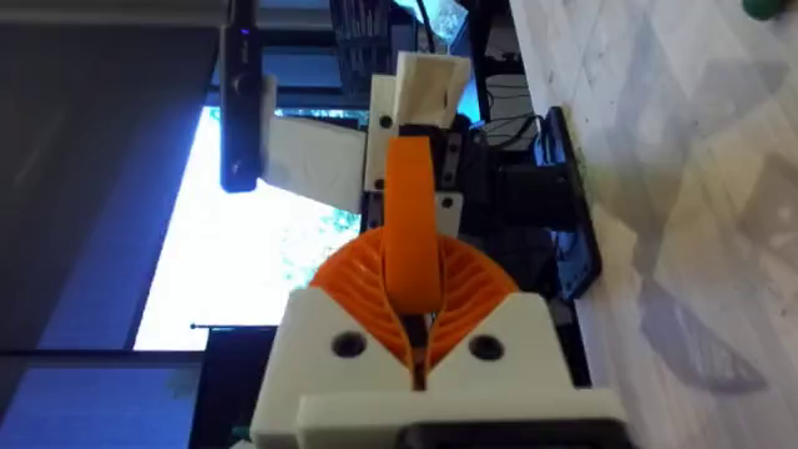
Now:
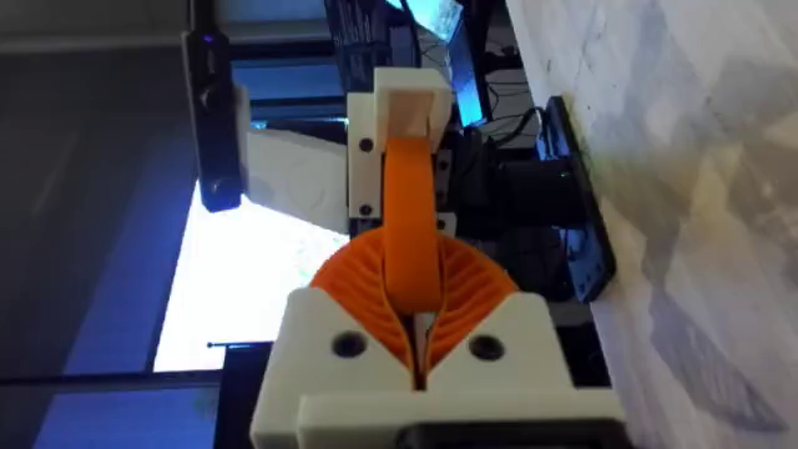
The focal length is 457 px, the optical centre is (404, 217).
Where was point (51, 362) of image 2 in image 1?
[26, 336]
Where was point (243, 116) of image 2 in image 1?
[269, 103]
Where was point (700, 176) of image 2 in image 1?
[683, 189]
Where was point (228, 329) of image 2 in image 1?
[214, 310]
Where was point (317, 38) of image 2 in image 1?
[317, 28]
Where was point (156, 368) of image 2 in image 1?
[137, 346]
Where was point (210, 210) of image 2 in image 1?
[227, 190]
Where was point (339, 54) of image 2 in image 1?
[340, 46]
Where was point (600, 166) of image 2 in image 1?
[594, 175]
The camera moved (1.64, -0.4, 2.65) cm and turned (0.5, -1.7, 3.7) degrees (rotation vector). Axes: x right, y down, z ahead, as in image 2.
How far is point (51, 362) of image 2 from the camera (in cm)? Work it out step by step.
Same point in image 1: (26, 336)
Lens distortion: small
With the camera's turn undone = (26, 336) rotated by (-0.5, 1.7, -3.7) degrees = (56, 361)
Parallax in x = 56 - 51 = 5 px, too small to triangulate
Depth by eye ≈ 246.7 cm
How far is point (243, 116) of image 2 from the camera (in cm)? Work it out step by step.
Same point in image 1: (269, 103)
Lens distortion: small
With the camera's turn undone = (269, 103) rotated by (-0.5, 1.7, -3.7) degrees = (277, 117)
Parallax in x = 277 - 243 = 34 px
Pixels from centre = 277 - 404 = -127 px
Depth = (focal length · move right - pixels from centre · move ahead) / parallax = (457 · 1.64 - (-127) · 2.65) / 34 = (749.48 - (-336.55)) / 34 = 1086.03 / 34 = 31.9 cm
